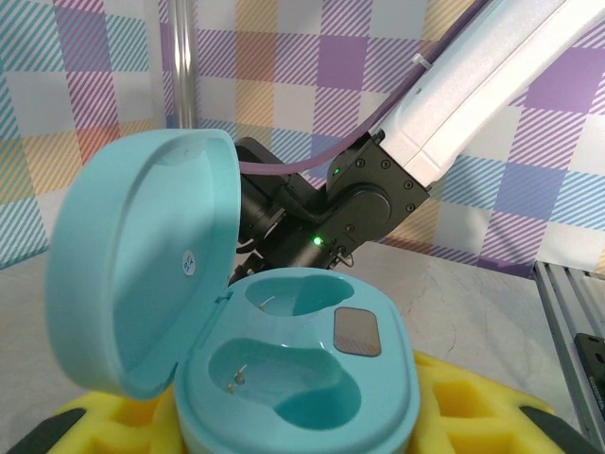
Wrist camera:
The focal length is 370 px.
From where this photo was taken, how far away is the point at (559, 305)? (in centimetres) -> 52.5 centimetres.
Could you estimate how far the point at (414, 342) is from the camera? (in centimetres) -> 43.4 centimetres.
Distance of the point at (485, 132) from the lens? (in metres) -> 0.616 metres.
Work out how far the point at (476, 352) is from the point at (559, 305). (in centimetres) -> 19.7 centimetres.
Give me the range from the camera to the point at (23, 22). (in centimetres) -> 50.2 centimetres.
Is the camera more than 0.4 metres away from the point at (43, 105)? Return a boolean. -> True
